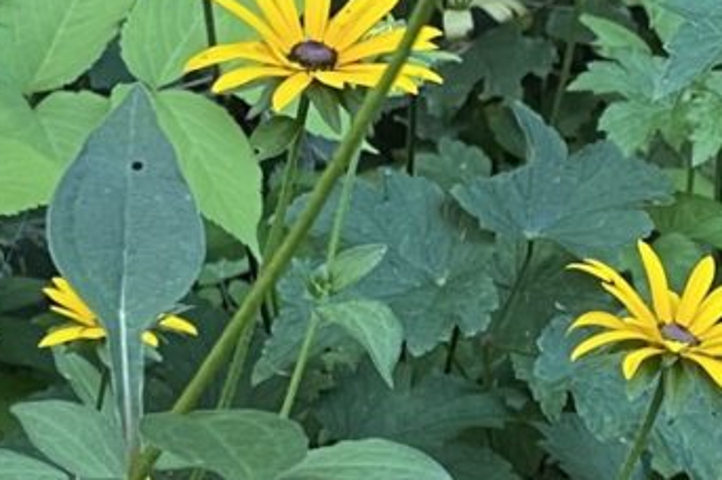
**Question:** Determine whether the green stem seen at <281, 255> is positioned at a distance of less than 10 inches from the camera.
**Answer:** no

**Question:** Need depth of the yellow daisy-like flower seen at <312, 38> from the camera. Answer in inches. Digits only.
**Answer:** 31.5

**Question:** Estimate the true distance between the yellow daisy-like flower seen at <312, 38> and the green stem seen at <281, 255>. Answer in inches. Digits only.
**Answer:** 11.8

